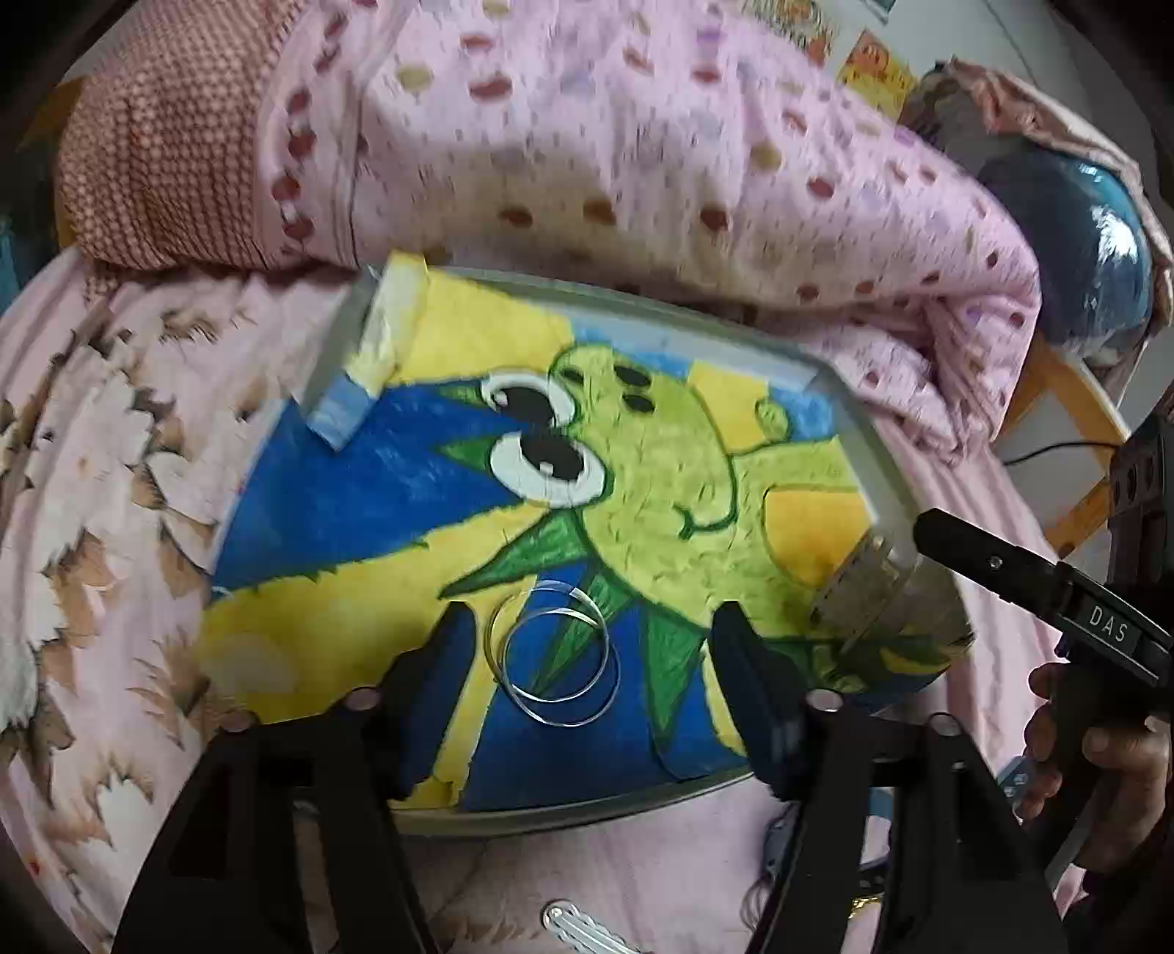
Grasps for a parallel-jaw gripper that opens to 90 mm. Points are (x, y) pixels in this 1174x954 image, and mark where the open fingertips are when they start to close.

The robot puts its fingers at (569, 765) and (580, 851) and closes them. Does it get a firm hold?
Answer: Yes

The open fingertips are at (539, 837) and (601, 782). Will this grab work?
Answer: No

